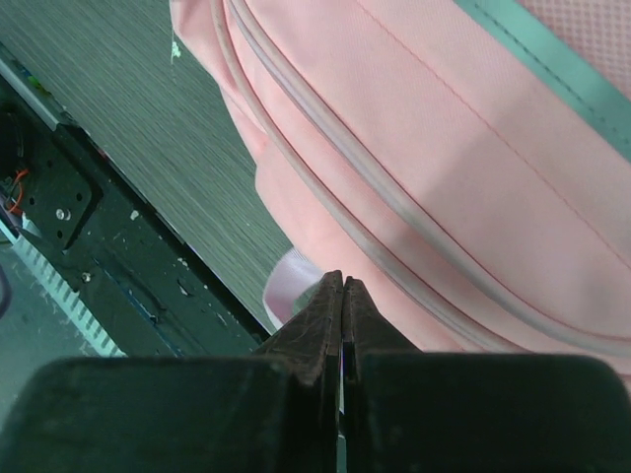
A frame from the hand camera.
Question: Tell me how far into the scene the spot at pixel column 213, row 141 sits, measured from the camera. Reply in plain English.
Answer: It's 29.5 cm away.

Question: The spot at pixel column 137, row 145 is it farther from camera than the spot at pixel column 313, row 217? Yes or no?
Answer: Yes

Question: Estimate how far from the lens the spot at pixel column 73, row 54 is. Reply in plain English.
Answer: The depth is 34.2 cm.

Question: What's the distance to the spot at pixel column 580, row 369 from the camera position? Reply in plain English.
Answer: It's 3.3 cm away.

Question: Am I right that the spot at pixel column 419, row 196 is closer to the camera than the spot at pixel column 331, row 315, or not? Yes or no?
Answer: No

